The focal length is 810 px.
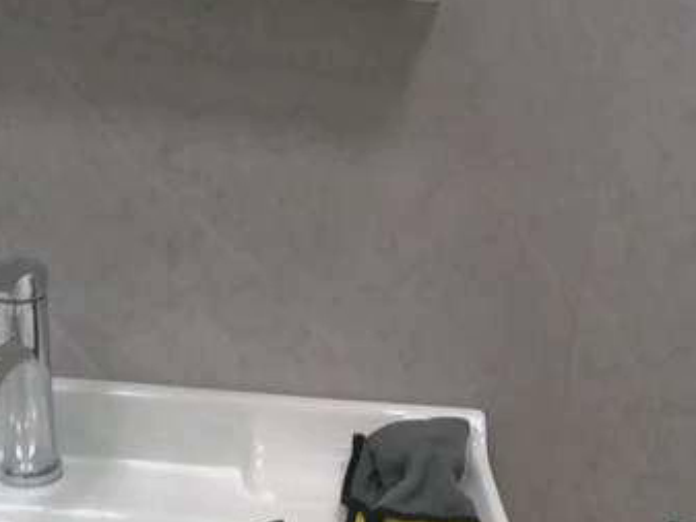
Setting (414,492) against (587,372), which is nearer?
(414,492)

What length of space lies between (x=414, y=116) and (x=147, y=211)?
0.815 feet

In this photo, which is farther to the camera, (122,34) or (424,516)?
(122,34)

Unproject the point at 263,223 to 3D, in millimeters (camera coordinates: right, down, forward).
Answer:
(-74, -32, 738)

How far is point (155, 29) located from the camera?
70.9cm

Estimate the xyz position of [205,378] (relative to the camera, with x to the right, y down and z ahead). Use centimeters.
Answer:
(-13.3, 11.2, 76.5)

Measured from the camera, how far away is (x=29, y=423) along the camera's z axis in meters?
0.691

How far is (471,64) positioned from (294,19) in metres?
0.155

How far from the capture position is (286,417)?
747mm

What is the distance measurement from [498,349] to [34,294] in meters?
0.407

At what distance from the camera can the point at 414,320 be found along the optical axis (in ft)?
2.473

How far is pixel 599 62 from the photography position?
2.325 feet

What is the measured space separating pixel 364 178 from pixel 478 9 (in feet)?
0.569

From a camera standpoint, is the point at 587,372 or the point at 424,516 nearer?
the point at 424,516

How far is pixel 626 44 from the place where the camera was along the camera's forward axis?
2.315 feet

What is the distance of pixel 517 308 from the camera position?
0.751 m

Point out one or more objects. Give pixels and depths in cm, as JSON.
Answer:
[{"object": "towel", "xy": [409, 494], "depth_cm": 61.8}, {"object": "chrome tap", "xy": [17, 370], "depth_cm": 67.5}]

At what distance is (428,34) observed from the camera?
0.707 metres
